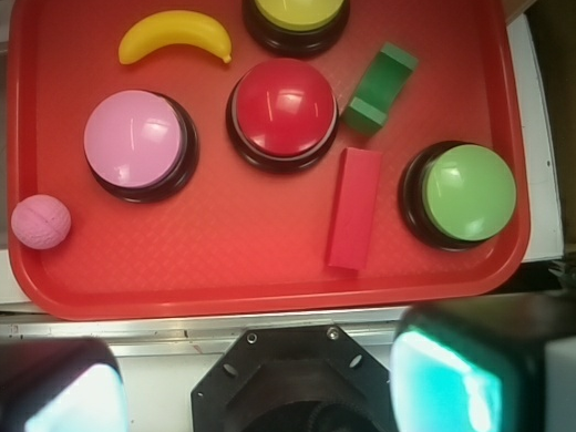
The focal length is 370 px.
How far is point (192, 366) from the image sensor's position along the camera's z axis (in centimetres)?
28.0

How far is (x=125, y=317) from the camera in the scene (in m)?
0.268

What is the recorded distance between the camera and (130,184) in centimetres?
25.5

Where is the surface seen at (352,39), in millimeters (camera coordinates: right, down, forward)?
(54, -147, 308)

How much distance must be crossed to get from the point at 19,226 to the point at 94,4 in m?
0.197

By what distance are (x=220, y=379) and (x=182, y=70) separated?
0.805ft

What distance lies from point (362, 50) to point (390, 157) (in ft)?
0.305

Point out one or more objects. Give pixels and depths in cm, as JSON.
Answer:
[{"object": "red button", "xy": [283, 110], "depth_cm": 26.1}, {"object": "tray", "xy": [206, 260], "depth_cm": 28.5}, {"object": "block", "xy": [355, 209], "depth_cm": 28.4}]

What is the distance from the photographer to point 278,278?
0.947 ft

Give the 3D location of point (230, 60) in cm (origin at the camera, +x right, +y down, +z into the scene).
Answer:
(-4.7, -12.8, 30.1)

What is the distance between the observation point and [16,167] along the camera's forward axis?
267 millimetres

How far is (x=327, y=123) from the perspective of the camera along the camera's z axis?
0.273m

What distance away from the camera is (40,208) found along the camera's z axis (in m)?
0.253

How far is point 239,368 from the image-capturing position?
0.851ft

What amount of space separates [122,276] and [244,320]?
10.3cm
